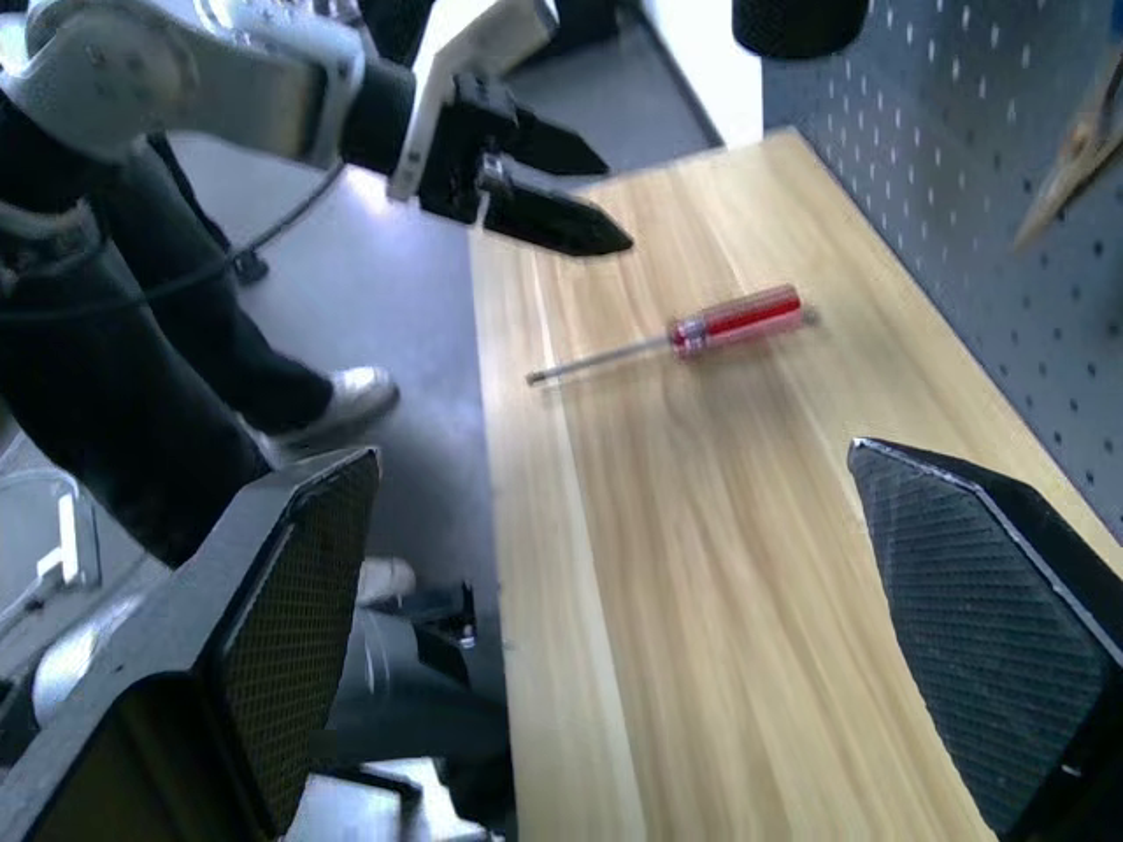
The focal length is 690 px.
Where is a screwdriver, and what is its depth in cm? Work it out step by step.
Position in the image: (769, 311)
Edge pixels: (532, 385), (800, 301)
Apparent span = sqrt((800 - 532)^2 + (385 - 301)^2) = 281 px
Real span: about 18.1 cm
Distance from the camera = focal length * real span / apparent span = 690 * 18.1 / 281 = 44.4 cm
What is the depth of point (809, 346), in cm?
42.5
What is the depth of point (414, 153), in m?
0.308
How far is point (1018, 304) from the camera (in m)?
0.341
